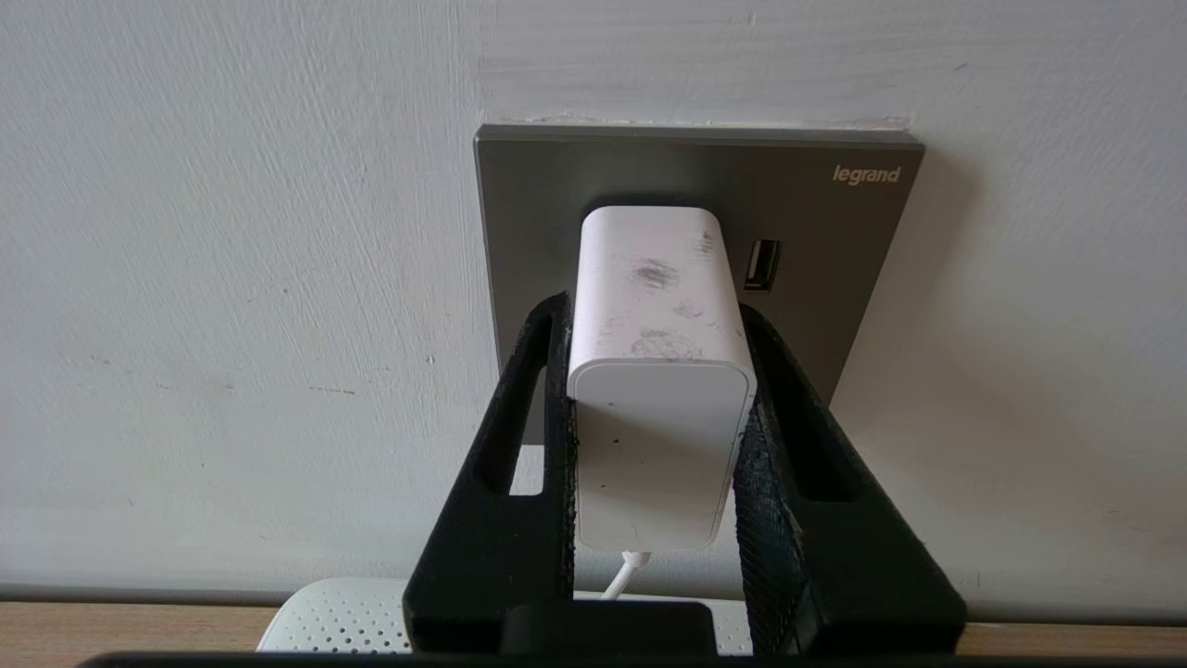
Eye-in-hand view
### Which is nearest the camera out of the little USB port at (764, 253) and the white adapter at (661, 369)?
The white adapter is closest.

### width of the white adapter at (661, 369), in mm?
It measures about 29 mm.

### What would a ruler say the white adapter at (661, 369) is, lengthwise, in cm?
My estimate is 7 cm.

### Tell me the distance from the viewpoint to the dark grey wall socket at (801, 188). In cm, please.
That's 12 cm.

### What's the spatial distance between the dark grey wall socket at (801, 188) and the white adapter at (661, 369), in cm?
My estimate is 5 cm.

